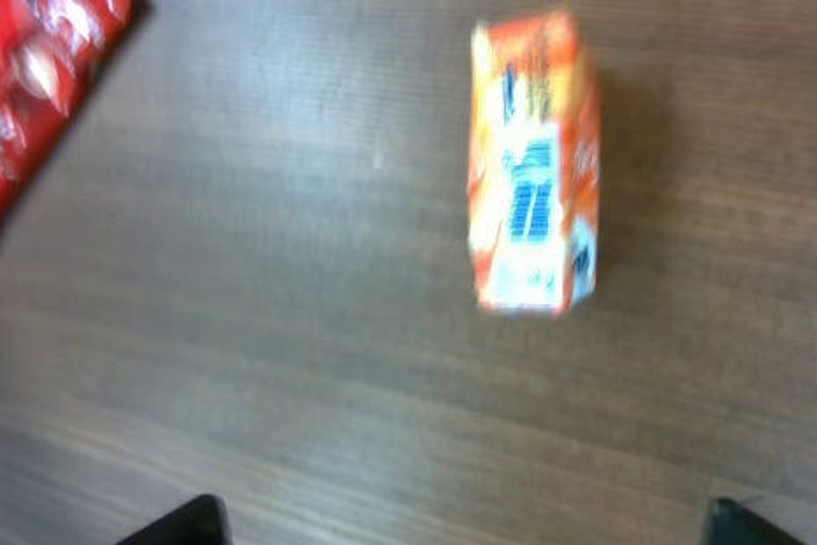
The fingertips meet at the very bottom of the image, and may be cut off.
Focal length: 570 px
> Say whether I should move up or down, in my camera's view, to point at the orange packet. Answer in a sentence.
Head up to aim at the orange packet.
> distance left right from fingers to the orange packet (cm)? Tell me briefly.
For the orange packet: 1.7 cm right.
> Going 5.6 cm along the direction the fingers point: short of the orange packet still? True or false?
true
